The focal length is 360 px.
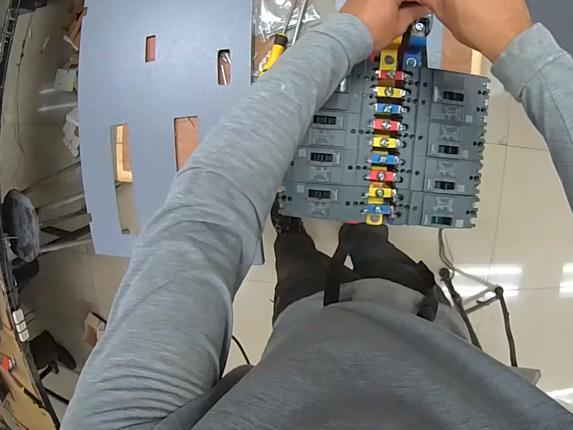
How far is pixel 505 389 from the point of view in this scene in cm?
22.3

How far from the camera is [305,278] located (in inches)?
28.36

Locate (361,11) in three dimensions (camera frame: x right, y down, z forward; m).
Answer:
(0.068, -0.210, 0.328)

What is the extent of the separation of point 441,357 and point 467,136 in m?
0.313

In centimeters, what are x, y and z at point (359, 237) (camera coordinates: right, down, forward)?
(22.4, 6.9, 110.1)

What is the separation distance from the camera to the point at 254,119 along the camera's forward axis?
312 mm

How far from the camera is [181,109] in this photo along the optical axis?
625mm

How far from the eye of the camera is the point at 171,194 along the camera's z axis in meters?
0.296

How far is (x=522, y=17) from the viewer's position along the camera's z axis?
217 millimetres

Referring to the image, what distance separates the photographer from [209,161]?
0.305 m

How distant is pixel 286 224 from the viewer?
4.101 ft

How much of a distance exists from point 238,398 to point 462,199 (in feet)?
1.357

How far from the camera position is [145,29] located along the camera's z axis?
0.605 meters

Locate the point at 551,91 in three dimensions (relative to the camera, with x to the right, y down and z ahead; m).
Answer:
(0.191, -0.092, 0.204)
